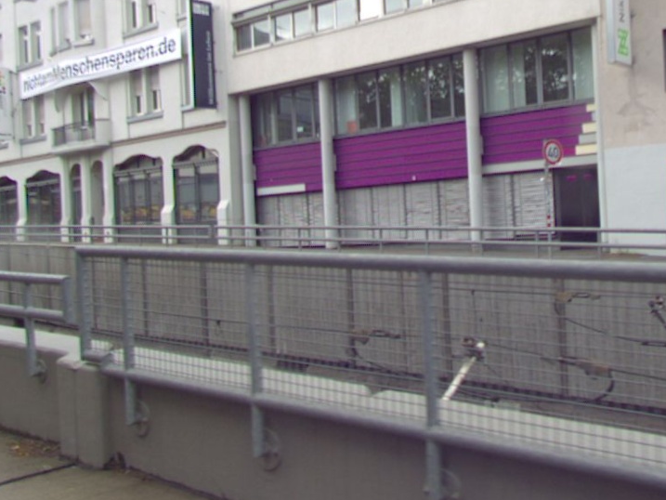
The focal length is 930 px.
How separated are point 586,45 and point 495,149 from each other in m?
3.98

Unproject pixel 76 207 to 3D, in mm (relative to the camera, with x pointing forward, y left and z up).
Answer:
(44075, 11788, 1935)

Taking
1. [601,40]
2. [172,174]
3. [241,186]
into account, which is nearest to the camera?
[601,40]

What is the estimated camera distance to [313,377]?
15794 mm

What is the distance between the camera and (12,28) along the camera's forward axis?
155 ft

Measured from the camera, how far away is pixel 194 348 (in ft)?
59.8

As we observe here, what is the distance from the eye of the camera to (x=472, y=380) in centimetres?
1327

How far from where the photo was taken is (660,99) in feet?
75.6

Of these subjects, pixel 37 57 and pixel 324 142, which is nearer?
pixel 324 142

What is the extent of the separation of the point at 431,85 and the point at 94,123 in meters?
18.1

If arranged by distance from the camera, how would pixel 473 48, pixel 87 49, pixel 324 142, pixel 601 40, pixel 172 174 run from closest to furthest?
pixel 601 40, pixel 473 48, pixel 324 142, pixel 172 174, pixel 87 49

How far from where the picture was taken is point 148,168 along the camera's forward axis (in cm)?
4005

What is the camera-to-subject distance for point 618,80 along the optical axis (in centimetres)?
2379

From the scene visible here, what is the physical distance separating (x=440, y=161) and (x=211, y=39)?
11406mm

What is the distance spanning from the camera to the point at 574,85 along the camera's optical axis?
26.1 m

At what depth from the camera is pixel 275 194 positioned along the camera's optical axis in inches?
1376

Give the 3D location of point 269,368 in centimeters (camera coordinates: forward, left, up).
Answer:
(1655, 107, -202)

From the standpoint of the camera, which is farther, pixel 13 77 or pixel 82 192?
pixel 13 77

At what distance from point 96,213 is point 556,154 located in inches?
1045

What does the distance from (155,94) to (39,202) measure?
1031cm

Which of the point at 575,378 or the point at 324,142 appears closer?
the point at 575,378

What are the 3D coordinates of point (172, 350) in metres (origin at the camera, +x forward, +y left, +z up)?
(18.77, 3.14, -1.92)

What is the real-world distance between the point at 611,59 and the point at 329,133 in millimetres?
11983
